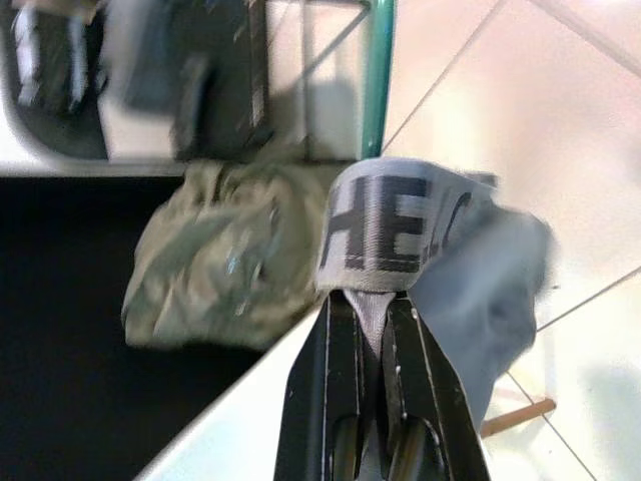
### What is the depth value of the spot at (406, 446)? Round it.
7 centimetres.

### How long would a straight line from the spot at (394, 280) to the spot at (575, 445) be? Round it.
98 centimetres.

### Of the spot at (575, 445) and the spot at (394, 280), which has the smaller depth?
The spot at (394, 280).

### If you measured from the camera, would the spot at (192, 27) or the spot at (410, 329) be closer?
The spot at (410, 329).

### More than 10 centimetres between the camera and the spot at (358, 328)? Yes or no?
No.

